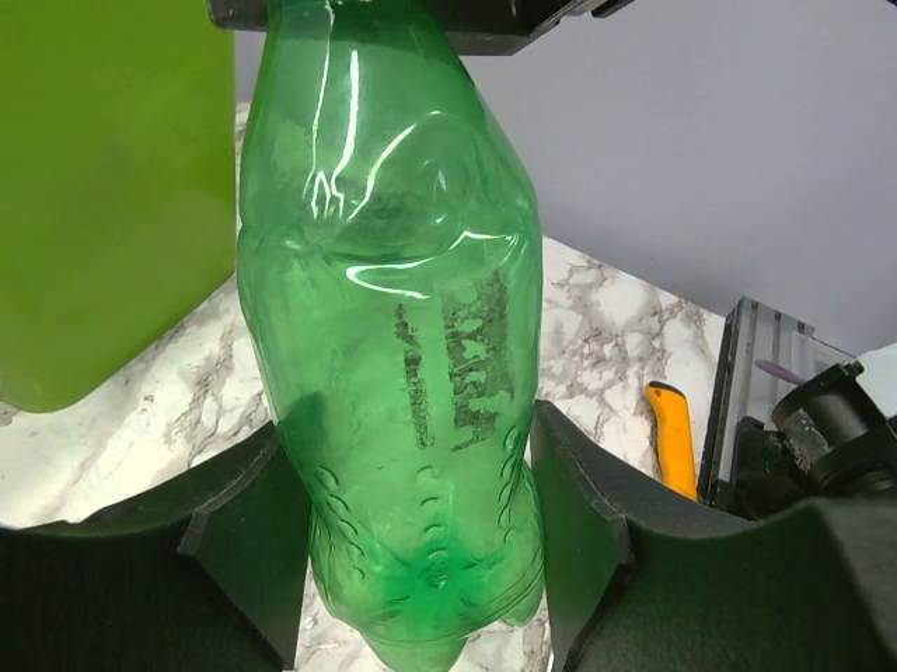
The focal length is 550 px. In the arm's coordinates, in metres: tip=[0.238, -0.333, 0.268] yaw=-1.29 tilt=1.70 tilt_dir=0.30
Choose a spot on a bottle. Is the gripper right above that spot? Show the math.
Bottle: pixel (390, 244)
Where the gripper would land: below the image
Offset right in the image ≈ -0.015 m
Offset up in the image ≈ -0.025 m, ignoring height (the point only appears above the landing spot because of the viewpoint)
Image right, in the arm's axes = (cos(yaw), sin(yaw)) = (cos(-1.29), sin(-1.29)) = (0.277, -0.961)
Image up, in the arm's axes = (-sin(yaw), cos(yaw)) = (0.961, 0.277)
Move = offset right * image right + offset up * image up = -0.015 * (0.277, -0.961) + (-0.025) * (0.961, 0.277) = (-0.028, 0.007) m
Target = tip + move = (0.238, -0.333) + (-0.028, 0.007) = (0.210, -0.326) m
Length of the move = sqrt((-0.028)^2 + 0.007^2) = 0.029 m
Lined up (within 0.02 m)? 0.029 >= 0.02, so no
